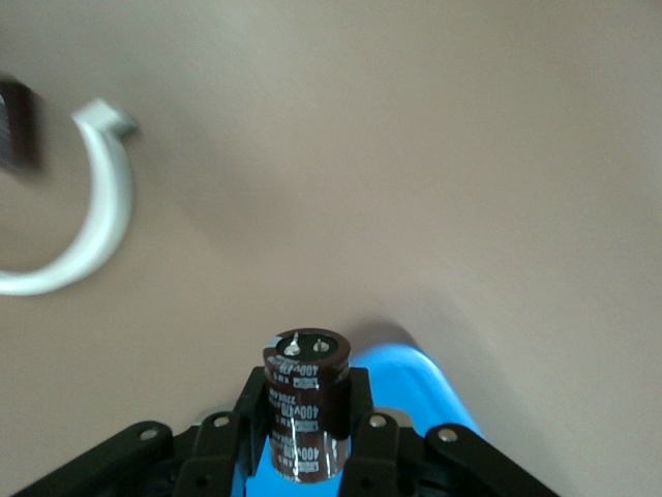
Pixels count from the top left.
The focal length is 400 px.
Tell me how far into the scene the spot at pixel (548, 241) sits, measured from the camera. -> Roughly 317 millimeters.
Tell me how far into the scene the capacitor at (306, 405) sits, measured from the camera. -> Roughly 126 millimeters.
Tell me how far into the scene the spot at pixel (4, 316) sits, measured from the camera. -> Roughly 322 millimeters.
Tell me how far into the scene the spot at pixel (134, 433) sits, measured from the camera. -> Roughly 109 millimeters.
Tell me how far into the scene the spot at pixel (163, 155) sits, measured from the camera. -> Roughly 304 millimeters.
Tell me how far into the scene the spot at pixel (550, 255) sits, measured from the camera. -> Roughly 319 millimeters.
